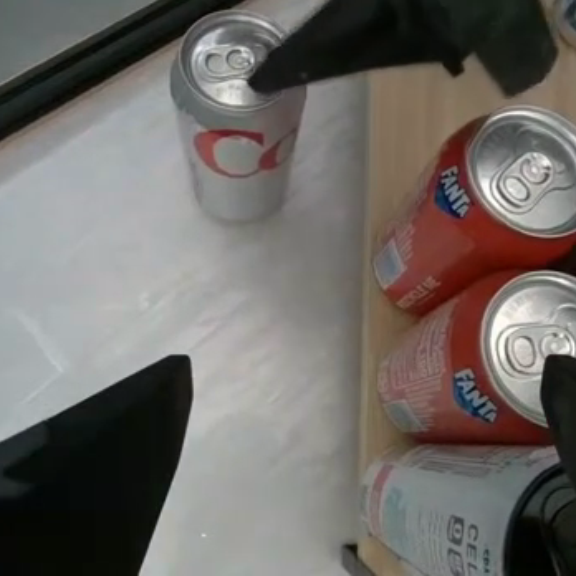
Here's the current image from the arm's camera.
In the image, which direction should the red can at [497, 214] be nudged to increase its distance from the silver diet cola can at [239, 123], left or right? right
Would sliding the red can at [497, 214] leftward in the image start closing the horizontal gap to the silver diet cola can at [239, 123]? yes
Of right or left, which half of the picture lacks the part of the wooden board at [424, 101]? left
